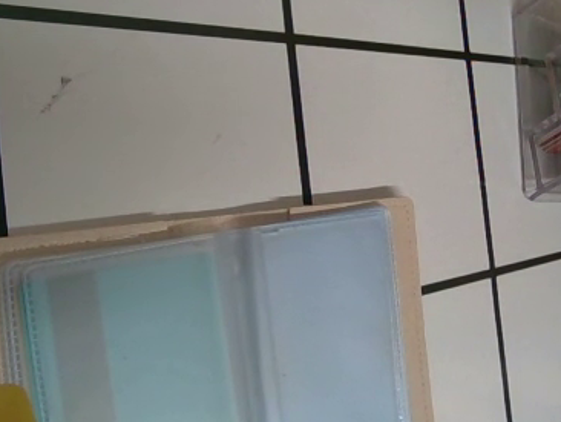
Query: What is the direct line distance between the card holder located at (204, 390) and the spot at pixel (446, 298)?
Options: 11.7 cm | 2.0 cm | 6.5 cm | 3.6 cm
Result: 11.7 cm
Query: How far from the camera would you say the card holder located at (204, 390) is?
Options: 18.3 cm | 12.9 cm | 26.0 cm
Result: 18.3 cm
Query: Need to know the nearer one: the spot at pixel (111, 66) or the spot at pixel (457, 329).
Options: the spot at pixel (457, 329) | the spot at pixel (111, 66)
Result: the spot at pixel (111, 66)
Query: What's the distance to the spot at pixel (505, 419) from the camera position?
Options: 41.9 cm | 26.9 cm | 17.3 cm | 11.1 cm
Result: 26.9 cm
Query: Is the spot at pixel (520, 51) less than 20 cm from the camera?
Options: Yes | No
Result: No
